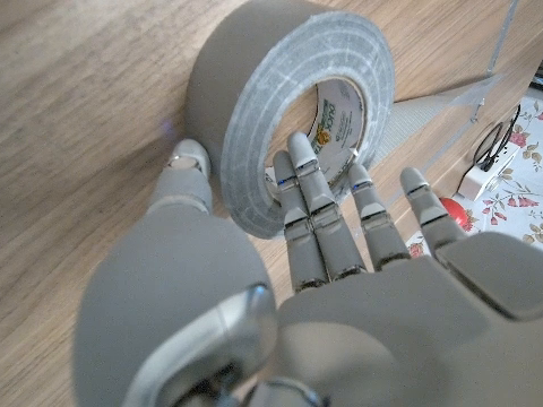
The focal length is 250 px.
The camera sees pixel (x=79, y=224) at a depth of 13.4 centimeters.
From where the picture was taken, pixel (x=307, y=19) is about 9.7 centimeters away.
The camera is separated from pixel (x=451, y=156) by 40.2 centimeters.
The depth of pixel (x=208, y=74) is 11.2 centimeters.
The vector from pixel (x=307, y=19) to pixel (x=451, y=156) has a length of 42.3 centimeters.
